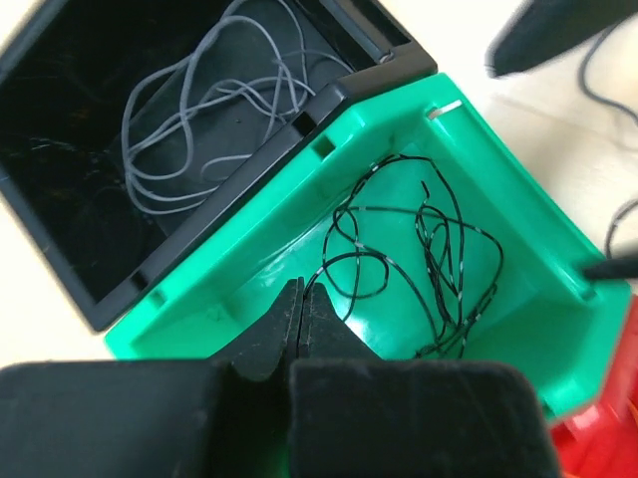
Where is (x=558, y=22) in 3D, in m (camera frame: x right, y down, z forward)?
(0.047, -0.044, 0.077)

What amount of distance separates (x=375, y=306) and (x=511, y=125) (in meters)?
0.114

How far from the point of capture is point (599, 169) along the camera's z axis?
18.3 cm

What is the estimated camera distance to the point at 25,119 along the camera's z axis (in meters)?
0.185

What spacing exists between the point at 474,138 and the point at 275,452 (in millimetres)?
141

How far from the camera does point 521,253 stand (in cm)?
16.8

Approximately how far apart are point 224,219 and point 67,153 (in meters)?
0.128

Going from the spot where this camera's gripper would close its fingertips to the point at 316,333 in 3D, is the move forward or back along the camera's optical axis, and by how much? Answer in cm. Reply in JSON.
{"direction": "back", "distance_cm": 5.8}

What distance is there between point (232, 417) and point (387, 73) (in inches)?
5.40

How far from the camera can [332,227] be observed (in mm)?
212

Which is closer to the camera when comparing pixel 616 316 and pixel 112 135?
pixel 616 316

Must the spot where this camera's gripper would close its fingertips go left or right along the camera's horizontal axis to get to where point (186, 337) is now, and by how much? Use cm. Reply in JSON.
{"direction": "left", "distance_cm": 6.0}

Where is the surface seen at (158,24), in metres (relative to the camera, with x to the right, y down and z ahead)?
(-0.083, -0.111, 0.194)

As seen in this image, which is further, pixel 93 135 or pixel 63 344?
pixel 63 344

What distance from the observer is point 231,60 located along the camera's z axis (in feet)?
0.710

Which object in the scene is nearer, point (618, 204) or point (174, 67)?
point (618, 204)

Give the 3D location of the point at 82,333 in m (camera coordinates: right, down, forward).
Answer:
(-0.164, 0.061, 0.265)

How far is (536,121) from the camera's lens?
7.39 inches

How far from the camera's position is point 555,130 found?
0.186 metres

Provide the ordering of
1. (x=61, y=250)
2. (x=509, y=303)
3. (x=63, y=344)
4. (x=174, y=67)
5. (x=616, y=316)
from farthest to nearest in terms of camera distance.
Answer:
(x=63, y=344)
(x=174, y=67)
(x=509, y=303)
(x=61, y=250)
(x=616, y=316)

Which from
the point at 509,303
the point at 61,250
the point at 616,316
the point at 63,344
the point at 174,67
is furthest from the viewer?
the point at 63,344

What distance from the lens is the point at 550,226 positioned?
0.506 ft

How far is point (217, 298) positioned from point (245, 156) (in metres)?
0.080

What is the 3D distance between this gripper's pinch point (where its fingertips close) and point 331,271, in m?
0.067

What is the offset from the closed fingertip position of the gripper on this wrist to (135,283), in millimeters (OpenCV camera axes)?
(-69, -1, 6)

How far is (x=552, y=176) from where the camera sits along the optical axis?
0.617 feet

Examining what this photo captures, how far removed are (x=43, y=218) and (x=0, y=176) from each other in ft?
0.083
